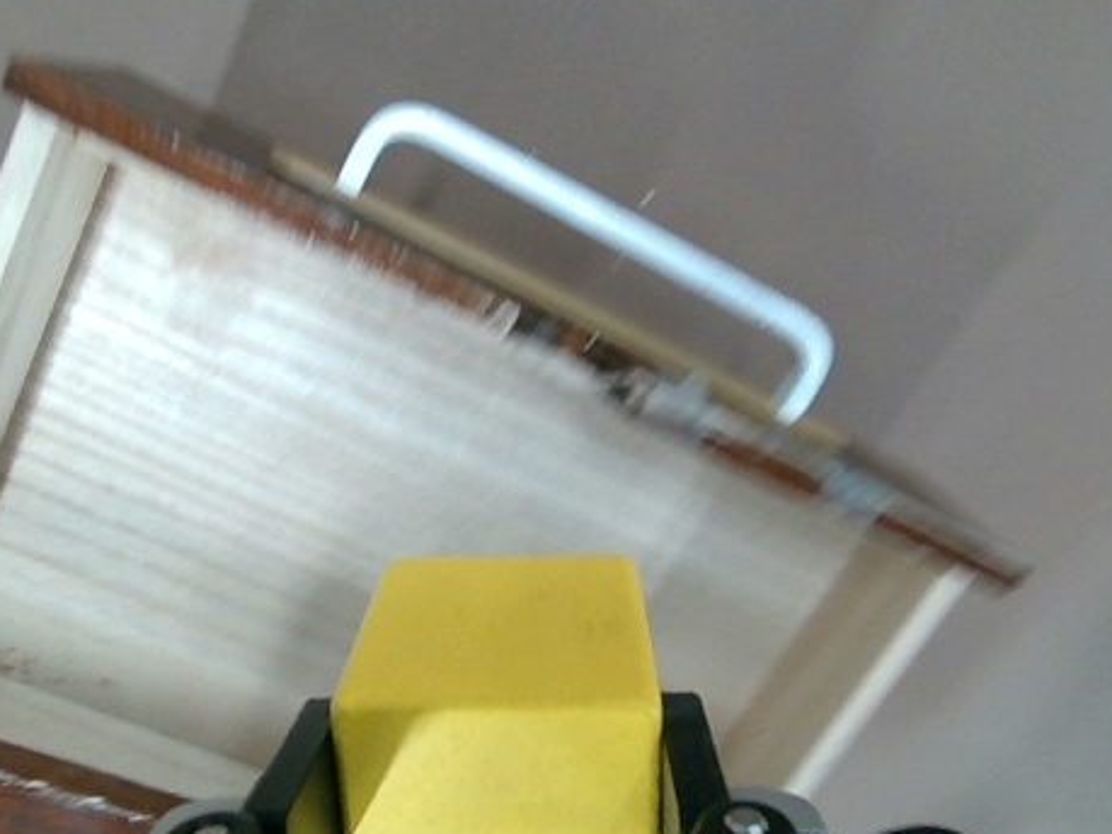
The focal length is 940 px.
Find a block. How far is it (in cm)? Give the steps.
Pixel: (495, 711)
Edge pixels: (340, 757), (657, 757)
Size in pixels = 657 - 340 = 317 px
True size ≈ 4.7 cm
Depth = focal length · true size / size in pixels = 940 · 4.7 / 317 = 13.9 cm
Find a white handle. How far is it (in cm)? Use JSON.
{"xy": [408, 122], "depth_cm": 26.9}
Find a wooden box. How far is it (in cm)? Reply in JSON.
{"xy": [226, 389], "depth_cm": 31.9}
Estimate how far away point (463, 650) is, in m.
0.151
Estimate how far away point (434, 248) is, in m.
0.271
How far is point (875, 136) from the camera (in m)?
0.415
